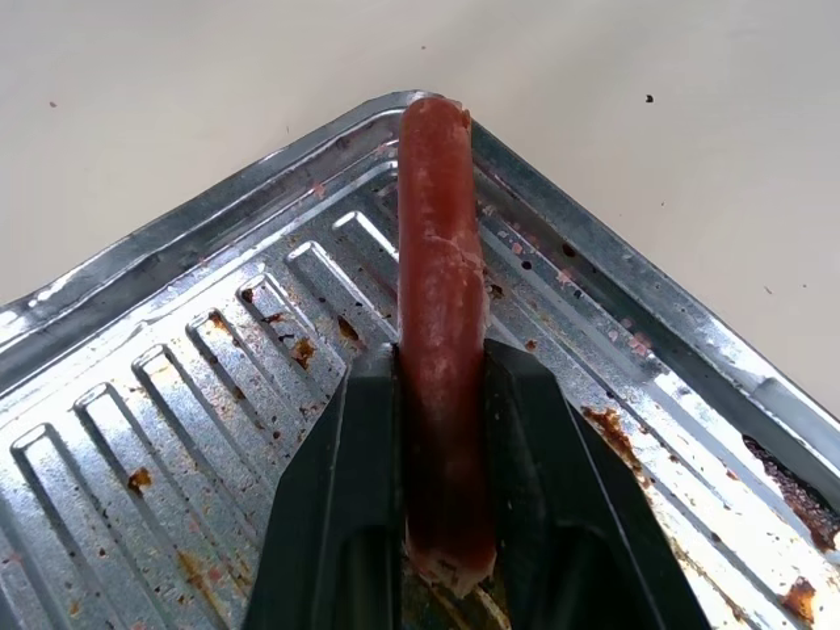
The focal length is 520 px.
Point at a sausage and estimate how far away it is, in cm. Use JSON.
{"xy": [441, 330], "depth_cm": 8.7}
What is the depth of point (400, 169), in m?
0.107
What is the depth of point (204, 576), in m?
0.092
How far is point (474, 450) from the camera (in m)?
0.081
